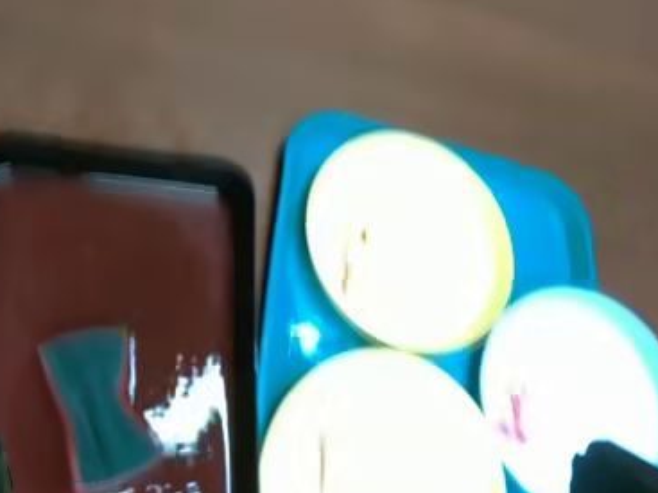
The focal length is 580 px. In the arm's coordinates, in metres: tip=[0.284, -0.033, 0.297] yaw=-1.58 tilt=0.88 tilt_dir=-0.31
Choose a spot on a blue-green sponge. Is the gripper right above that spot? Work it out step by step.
Blue-green sponge: at (97, 406)
Where the gripper would land: (126, 480)
Offset right in the image ≈ -0.021 m
Offset up in the image ≈ 0.044 m
Image right, in the arm's axes = (cos(yaw), sin(yaw)) = (cos(-1.58), sin(-1.58)) = (-0.009, -1.000)
Image up, in the arm's axes = (-sin(yaw), cos(yaw)) = (1.000, -0.009)
Move = offset right · image right + offset up · image up = -0.021 · (-0.009, -1.000) + 0.044 · (1.000, -0.009) = (0.044, 0.021) m
New position = tip + move = (0.284, -0.033) + (0.044, 0.021) = (0.328, -0.012) m
Length of the move = √(0.044² + 0.021²) = 0.049 m
Lined up (within 0.02 m)? 0.049 ≥ 0.02, so no
